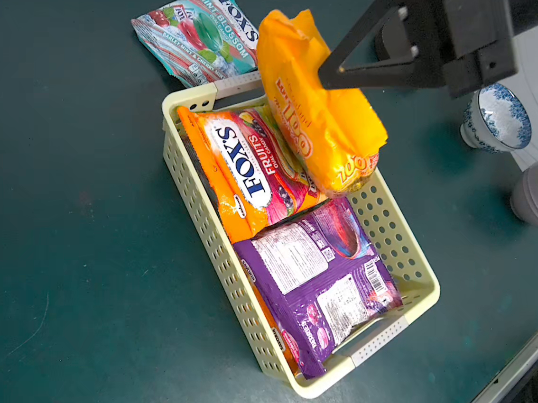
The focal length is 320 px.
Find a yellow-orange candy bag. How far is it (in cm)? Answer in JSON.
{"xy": [333, 130], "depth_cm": 24.8}
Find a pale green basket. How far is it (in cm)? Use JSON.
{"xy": [378, 211], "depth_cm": 37.5}
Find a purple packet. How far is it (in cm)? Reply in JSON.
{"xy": [318, 272], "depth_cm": 31.4}
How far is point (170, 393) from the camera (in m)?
0.316
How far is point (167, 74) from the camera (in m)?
0.404
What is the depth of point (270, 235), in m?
0.314
